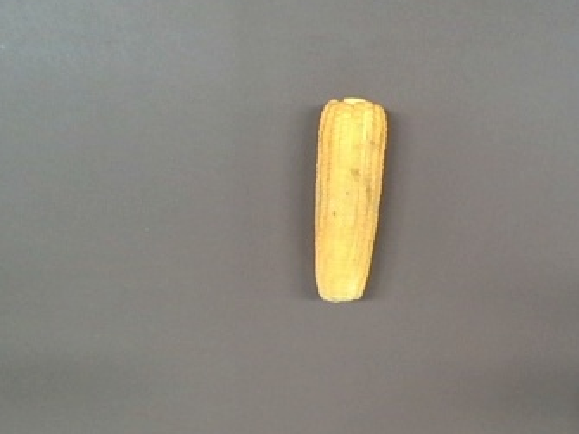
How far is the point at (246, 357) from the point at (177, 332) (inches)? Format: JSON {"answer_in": 2.5}
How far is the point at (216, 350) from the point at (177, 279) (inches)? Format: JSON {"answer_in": 2.7}
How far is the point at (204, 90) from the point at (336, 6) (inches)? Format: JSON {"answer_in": 4.8}
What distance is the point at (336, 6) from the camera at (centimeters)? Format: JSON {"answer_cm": 53.1}
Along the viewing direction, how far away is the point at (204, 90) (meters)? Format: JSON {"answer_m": 0.551}
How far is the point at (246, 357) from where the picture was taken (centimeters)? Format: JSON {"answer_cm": 58.0}
